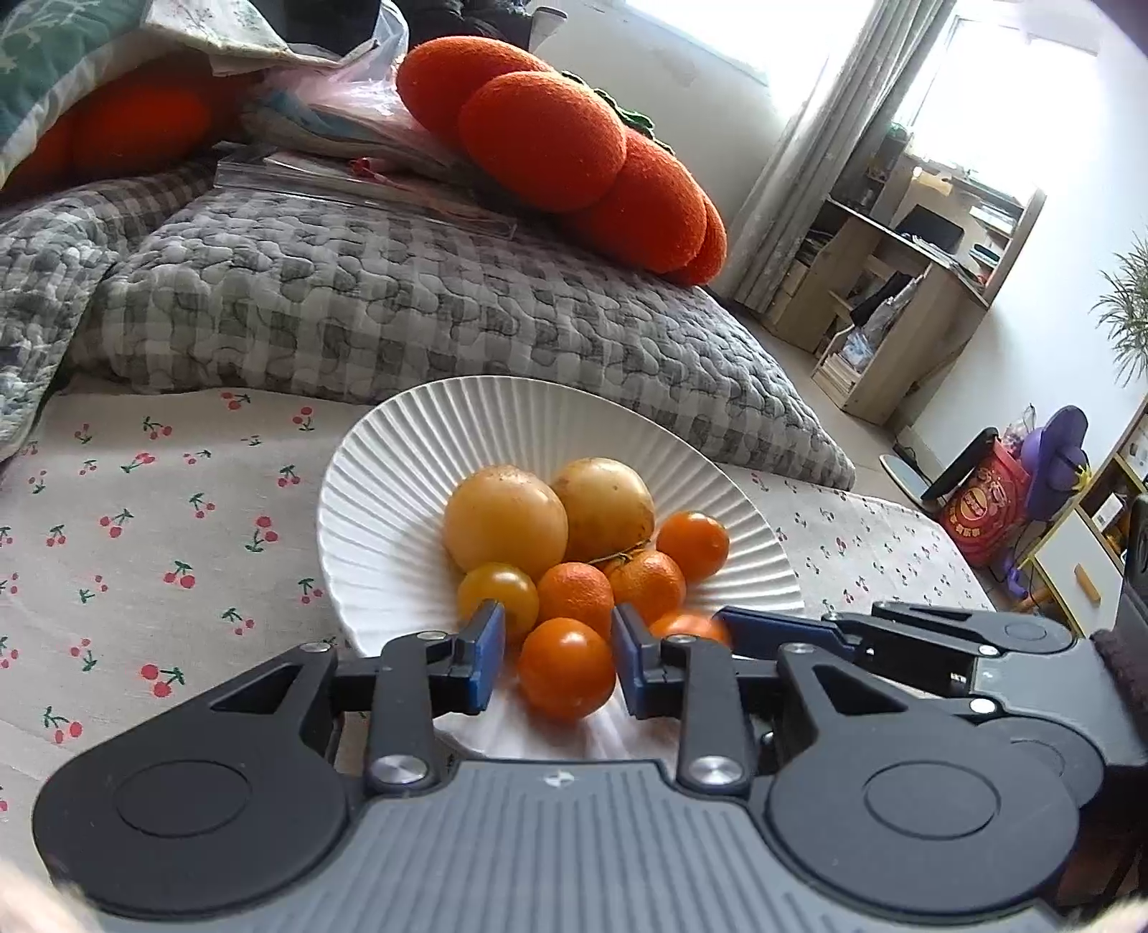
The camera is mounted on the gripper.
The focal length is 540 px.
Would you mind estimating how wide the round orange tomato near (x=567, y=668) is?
3.1 centimeters
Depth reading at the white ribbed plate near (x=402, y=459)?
21.8 centimeters
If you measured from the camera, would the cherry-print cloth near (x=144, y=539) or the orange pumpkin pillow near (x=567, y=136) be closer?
the cherry-print cloth
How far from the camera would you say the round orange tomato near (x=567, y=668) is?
15.5 centimeters
